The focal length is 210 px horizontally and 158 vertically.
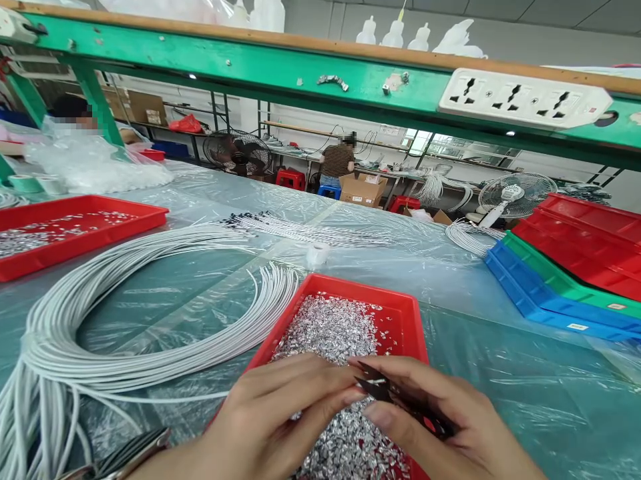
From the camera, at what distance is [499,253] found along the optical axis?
660mm

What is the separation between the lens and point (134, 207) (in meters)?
0.74

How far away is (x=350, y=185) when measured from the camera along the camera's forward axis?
1581 mm

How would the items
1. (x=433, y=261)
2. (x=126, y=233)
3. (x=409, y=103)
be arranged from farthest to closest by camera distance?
1. (x=433, y=261)
2. (x=126, y=233)
3. (x=409, y=103)

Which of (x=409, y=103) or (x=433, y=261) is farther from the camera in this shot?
(x=433, y=261)

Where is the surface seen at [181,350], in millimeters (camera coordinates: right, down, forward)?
(-184, 200, 304)

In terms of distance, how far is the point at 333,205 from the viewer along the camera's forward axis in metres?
1.09

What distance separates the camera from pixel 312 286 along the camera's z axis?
48.7 cm

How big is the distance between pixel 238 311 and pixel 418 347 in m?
0.34

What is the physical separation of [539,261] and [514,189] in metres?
1.24

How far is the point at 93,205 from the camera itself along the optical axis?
2.426ft

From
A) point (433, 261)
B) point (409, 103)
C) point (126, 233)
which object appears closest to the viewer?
point (409, 103)

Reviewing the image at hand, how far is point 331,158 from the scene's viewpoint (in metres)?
2.45

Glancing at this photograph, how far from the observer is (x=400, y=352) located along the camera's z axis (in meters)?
0.36

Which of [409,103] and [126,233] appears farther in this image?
[126,233]

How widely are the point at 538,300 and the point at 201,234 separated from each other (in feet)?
3.03

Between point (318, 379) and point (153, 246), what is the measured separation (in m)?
0.60

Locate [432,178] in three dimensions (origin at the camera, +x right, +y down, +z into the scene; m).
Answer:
(1.360, -0.980, 2.376)

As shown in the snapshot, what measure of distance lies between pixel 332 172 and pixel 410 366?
2.64 m

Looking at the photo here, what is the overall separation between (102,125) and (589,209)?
155.0 cm

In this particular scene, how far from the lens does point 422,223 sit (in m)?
1.01

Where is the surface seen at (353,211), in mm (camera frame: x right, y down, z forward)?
(176, -191, 1044)
